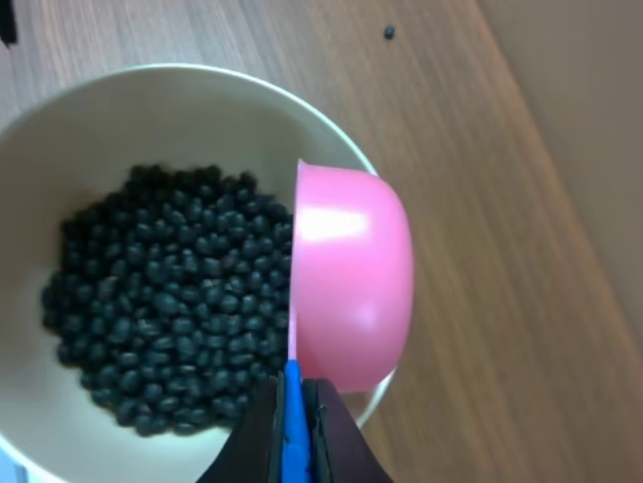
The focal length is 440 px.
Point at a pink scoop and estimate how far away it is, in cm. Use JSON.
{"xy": [351, 263], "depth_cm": 12.2}
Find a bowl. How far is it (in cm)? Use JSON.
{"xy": [188, 116], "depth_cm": 20.2}
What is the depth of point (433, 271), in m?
0.305
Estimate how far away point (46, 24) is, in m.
0.282
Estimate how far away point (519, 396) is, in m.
0.294
